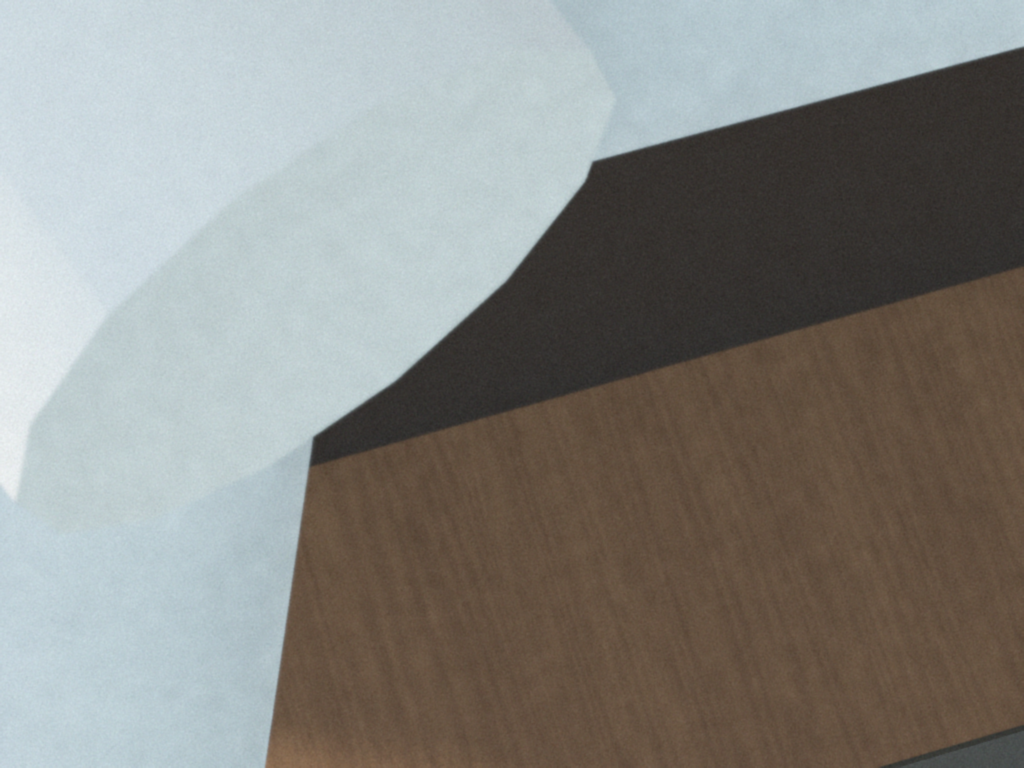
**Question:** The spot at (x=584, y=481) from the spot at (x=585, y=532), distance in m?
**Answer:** Around 0.02 meters, point to point.

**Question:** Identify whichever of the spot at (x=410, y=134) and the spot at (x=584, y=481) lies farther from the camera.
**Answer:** The spot at (x=584, y=481) is further.

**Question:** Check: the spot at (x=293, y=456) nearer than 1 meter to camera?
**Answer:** yep

